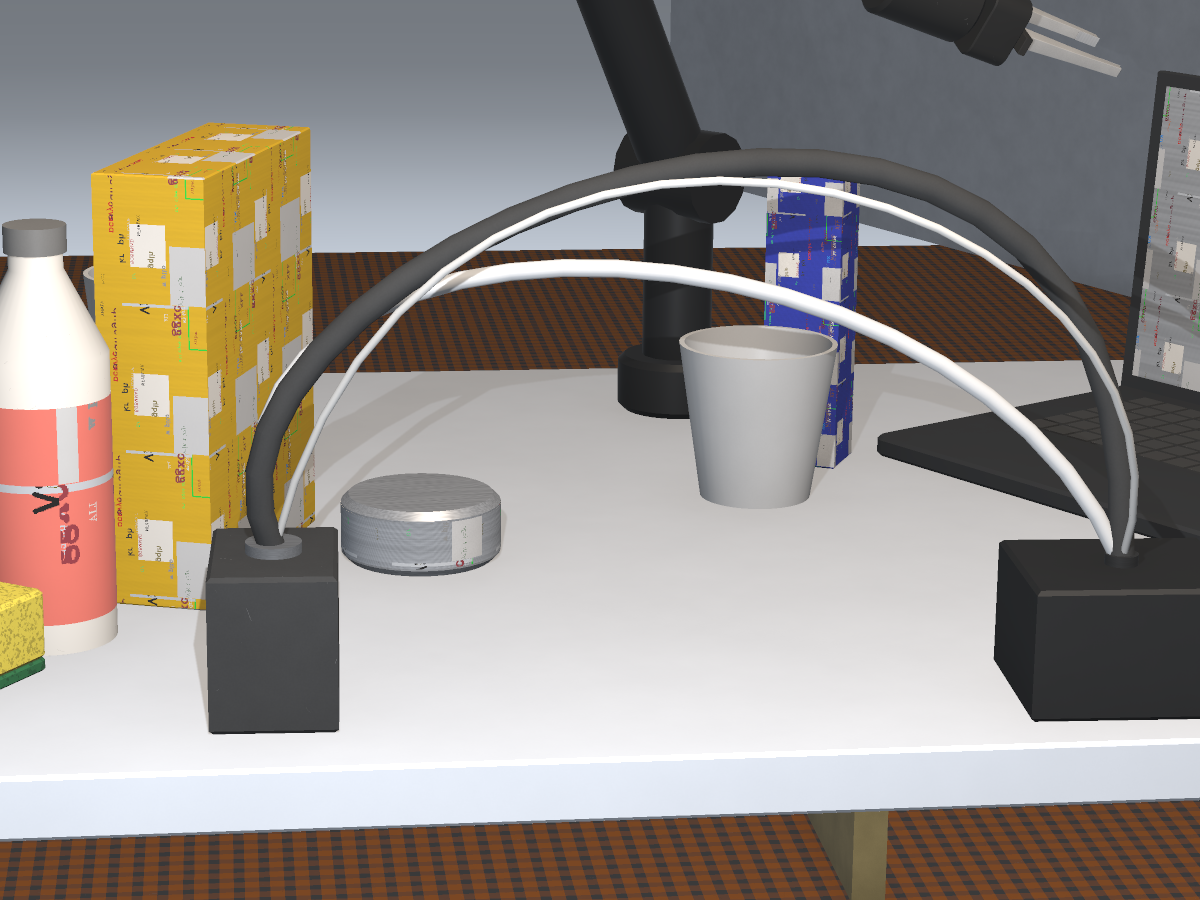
distance from camera to the can at (420,524) (centimetres)? Answer in JSON. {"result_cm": 160}
Range to the box at (200,340) (centimetres)? Answer in JSON. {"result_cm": 151}
How far from the camera would you say the spot at (1142,589) is (centimetres)? Answer in JSON. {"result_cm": 139}
How much distance separates the camera from the cup at (756,411) (centimetres)? Answer in JSON. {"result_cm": 172}
The bottle at (55,443): more than 71 cm from the lens or not? Answer in JSON. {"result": true}
